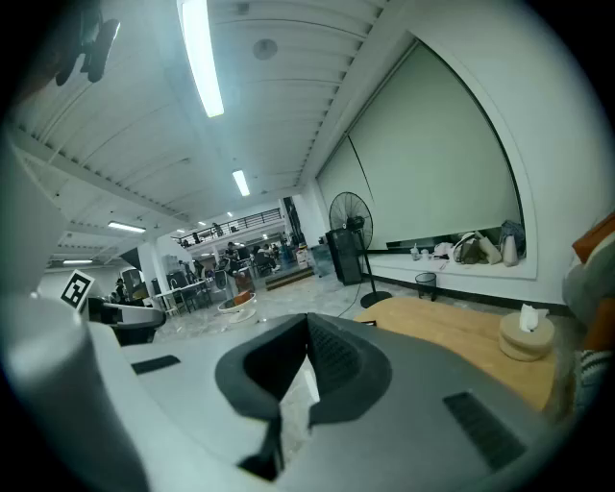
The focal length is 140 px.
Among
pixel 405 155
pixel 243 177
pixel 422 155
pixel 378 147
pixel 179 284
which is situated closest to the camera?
pixel 422 155

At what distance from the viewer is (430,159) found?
1.09 meters

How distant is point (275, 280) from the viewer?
3.94 m

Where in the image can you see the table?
(452, 331)

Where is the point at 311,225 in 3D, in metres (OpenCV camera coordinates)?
(0.159, -0.575, 4.477)

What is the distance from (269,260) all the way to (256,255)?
0.50m

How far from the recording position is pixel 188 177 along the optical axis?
2138 mm

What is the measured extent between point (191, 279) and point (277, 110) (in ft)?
18.92

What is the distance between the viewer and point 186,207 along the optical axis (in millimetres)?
3070

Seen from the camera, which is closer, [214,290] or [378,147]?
[378,147]

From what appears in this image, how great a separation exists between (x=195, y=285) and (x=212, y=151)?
3.48m

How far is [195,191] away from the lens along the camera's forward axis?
2.66 m

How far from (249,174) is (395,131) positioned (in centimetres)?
288.1

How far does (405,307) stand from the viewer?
72.4 cm

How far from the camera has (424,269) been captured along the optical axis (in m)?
1.34

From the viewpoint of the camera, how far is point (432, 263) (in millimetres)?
1247

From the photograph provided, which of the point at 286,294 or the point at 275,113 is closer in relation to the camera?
the point at 275,113

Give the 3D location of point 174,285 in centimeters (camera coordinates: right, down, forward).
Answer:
(-394.3, 125.7, 335.1)
